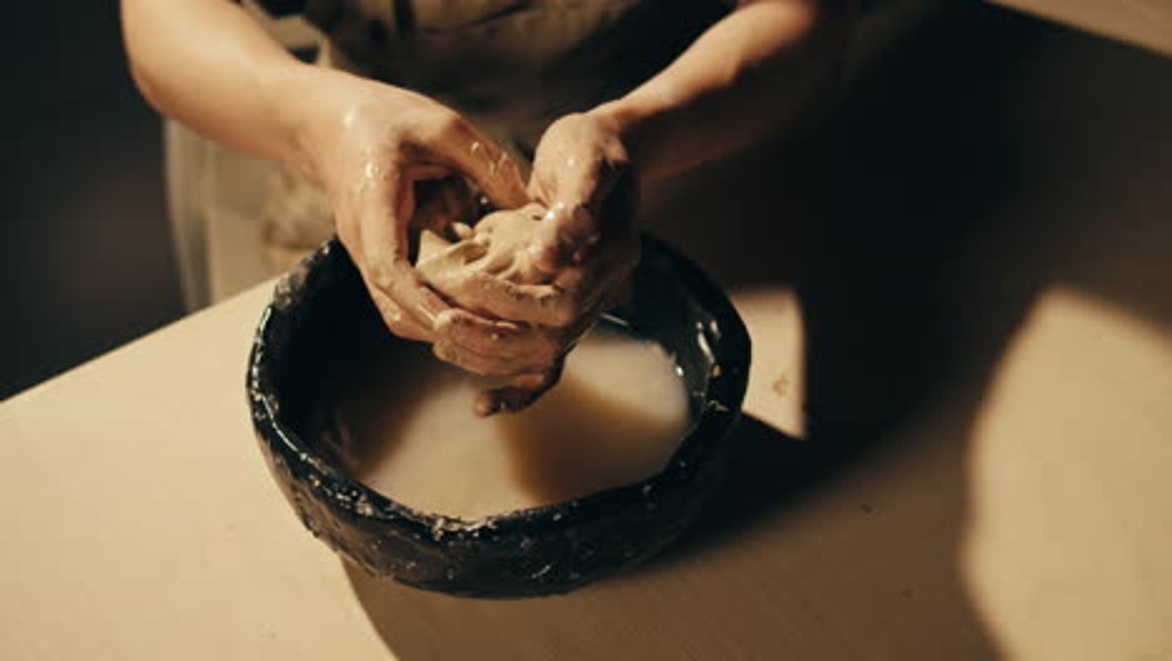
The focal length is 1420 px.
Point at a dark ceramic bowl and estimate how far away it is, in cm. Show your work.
Location: (504, 537)
Opposite edges: (259, 436), (724, 441)
Size in the image = sqrt((724 - 259)^2 + (441 - 436)^2) = 465 px
Physical size: about 26.0 cm
Distance from the camera = focal length * physical size / size in the image = 1420 * 26.0 / 465 = 79.4 cm
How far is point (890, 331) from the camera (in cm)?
102.6
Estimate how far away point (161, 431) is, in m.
0.963
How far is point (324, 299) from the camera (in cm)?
90.7
